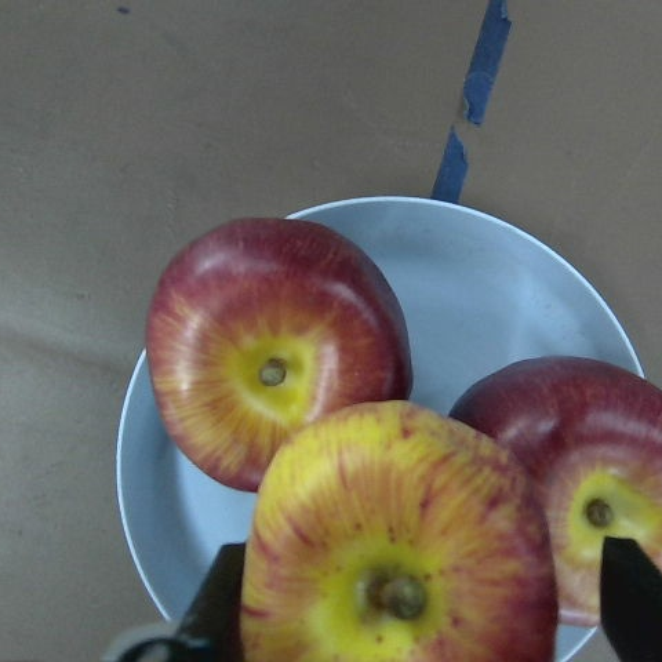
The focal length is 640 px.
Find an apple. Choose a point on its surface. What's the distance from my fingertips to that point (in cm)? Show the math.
Where the fingertips would meet: pixel (426, 566), depth ~ 16.0 cm
Apple: pixel (275, 330), depth ~ 16.1 cm
Ahead = object depth - fingertip depth = 16.1 - 16.0 = 0.1 cm
Right of the fingertips ~ -3.8 cm
Down from the fingertips ~ -5.9 cm
Straight-line distance = sqrt(ahead**2 + right**2 + down**2) = sqrt(0.1**2 + (-3.8)**2 + (-5.9)**2) = 7.0 cm
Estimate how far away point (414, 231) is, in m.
0.216
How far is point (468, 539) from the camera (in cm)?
11.1
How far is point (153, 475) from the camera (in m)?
0.222
